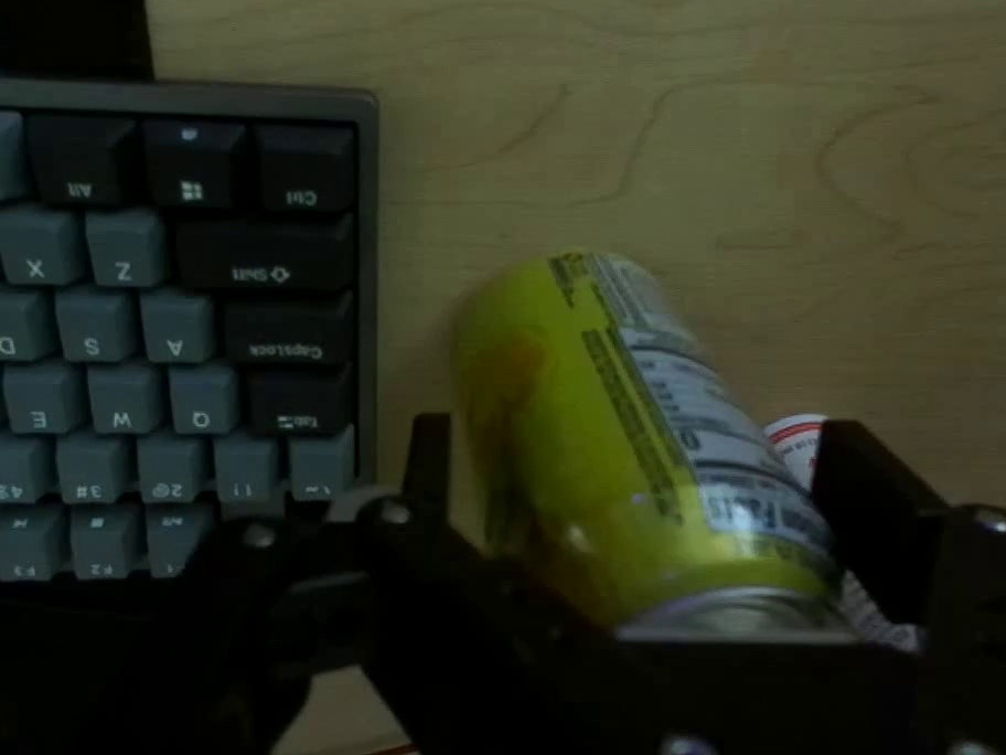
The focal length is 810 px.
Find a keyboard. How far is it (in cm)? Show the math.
Pixel: (120, 325)
Edge pixels: (82, 83), (82, 580)
Size in pixels = 580 - 83 = 497 px
Actual size ≈ 13.0 cm
Distance from the camera = focal length · actual size / size in pixels = 810 · 13.0 / 497 = 21.2 cm
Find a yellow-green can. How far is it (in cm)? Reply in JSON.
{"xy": [627, 424], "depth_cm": 16.2}
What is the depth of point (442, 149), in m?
0.212
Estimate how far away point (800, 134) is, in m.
0.220
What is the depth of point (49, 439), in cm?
21.0
